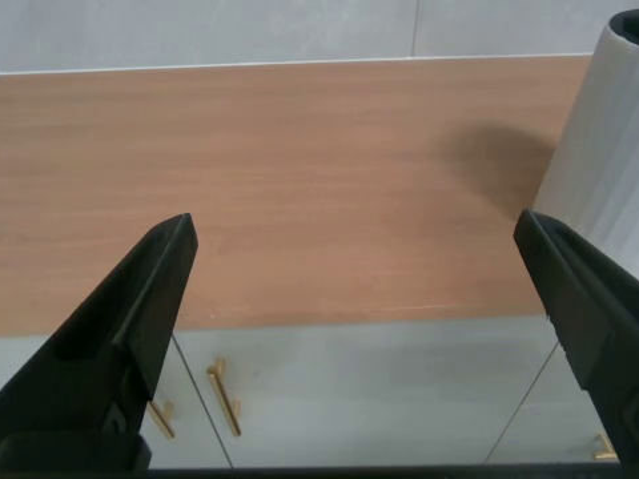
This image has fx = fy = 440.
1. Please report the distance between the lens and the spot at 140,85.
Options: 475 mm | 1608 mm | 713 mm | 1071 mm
713 mm
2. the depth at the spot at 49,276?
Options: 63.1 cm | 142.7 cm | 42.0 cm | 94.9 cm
42.0 cm
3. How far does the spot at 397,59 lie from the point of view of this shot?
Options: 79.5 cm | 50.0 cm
79.5 cm
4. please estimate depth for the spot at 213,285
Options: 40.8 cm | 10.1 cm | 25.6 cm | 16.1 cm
40.8 cm
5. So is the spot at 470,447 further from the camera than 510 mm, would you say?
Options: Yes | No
Yes
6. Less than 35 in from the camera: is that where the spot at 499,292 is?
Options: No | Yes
Yes
